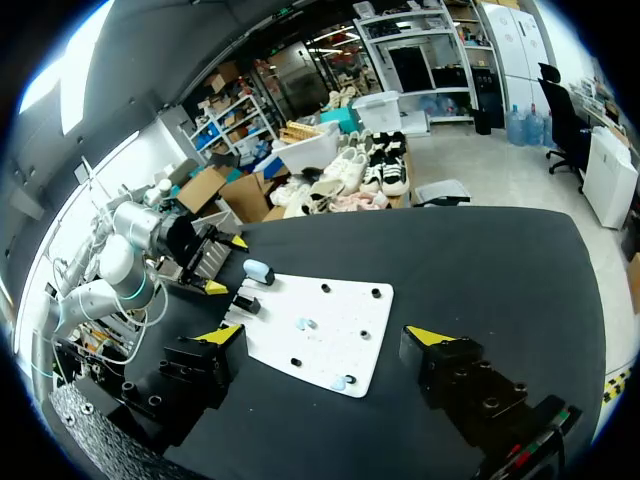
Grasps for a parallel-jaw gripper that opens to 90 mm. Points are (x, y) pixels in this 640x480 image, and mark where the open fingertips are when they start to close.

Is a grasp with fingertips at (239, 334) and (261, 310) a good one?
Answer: No

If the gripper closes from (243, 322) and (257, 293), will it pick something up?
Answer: Yes

